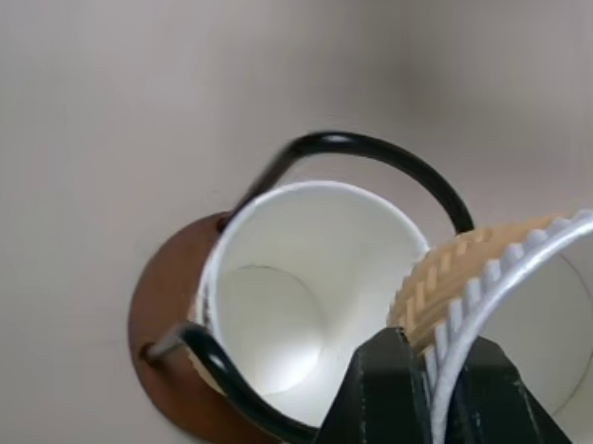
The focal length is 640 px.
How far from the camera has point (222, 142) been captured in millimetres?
307

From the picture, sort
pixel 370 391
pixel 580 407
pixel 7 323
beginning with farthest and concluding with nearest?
pixel 7 323, pixel 580 407, pixel 370 391

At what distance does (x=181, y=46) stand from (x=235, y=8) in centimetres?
3.5

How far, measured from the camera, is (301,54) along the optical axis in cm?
33.2

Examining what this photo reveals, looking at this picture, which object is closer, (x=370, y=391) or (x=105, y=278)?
(x=370, y=391)

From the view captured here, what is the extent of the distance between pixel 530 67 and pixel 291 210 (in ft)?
0.779

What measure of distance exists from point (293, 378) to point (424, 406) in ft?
0.724

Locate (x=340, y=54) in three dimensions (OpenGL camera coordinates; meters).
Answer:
(0.023, 0.087, -0.339)

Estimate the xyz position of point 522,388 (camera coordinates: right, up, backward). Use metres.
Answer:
(0.025, -0.019, -0.068)

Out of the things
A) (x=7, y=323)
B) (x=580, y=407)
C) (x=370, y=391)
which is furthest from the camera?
(x=7, y=323)

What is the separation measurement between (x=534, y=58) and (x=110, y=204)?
266 mm

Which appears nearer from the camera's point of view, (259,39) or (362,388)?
(362,388)

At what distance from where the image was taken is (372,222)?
22.0 centimetres

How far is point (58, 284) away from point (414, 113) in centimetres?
19.7

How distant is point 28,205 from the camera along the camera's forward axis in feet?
0.899

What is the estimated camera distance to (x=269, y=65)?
1.065 ft

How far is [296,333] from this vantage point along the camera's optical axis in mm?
288

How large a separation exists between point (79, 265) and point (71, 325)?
0.083 feet

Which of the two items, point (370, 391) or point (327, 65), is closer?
point (370, 391)

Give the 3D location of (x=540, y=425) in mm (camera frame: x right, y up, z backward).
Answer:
(26, -22, -65)

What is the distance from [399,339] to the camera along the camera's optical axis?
0.080 m

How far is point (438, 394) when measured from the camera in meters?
0.070

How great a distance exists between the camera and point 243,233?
22.1 centimetres
